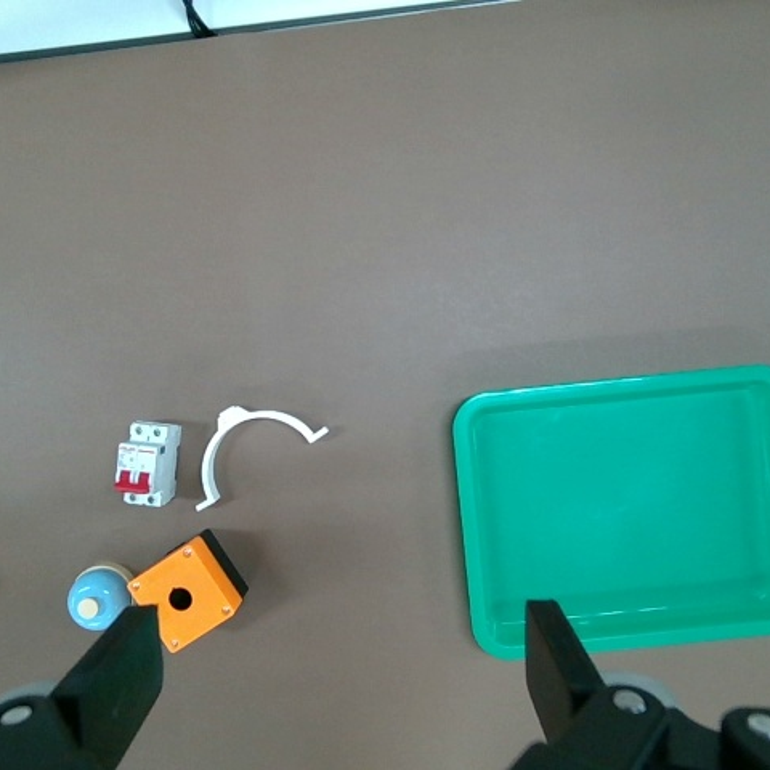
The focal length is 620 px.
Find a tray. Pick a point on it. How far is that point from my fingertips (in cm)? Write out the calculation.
Where the fingertips would meet: pixel (343, 613), depth ~ 16.4 cm
Tray: pixel (639, 501), depth ~ 62.1 cm
Ahead = object depth - fingertip depth = 62.1 - 16.4 = 45.7 cm
Right of the fingertips ~ 26.7 cm
Down from the fingertips ~ 5.4 cm
Straight-line distance = sqrt(ahead**2 + right**2 + down**2) = sqrt(45.7**2 + 26.7**2 + 5.4**2) = 53.2 cm
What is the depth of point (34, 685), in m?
0.64
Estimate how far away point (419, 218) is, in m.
0.62
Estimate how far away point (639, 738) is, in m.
0.09
